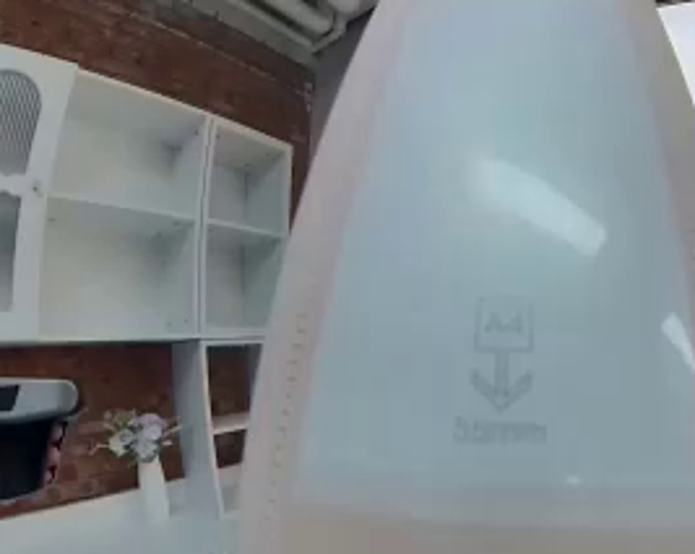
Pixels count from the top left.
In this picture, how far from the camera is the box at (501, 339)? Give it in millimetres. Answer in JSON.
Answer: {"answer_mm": 48}
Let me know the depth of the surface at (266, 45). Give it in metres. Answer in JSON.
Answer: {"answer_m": 1.769}
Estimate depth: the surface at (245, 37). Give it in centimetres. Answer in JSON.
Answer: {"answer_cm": 169.4}
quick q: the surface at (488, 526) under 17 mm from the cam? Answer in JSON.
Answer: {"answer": false}
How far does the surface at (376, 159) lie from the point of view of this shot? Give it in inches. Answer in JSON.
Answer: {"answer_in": 2.8}
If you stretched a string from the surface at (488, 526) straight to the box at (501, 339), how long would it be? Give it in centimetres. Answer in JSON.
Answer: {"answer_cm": 2.4}
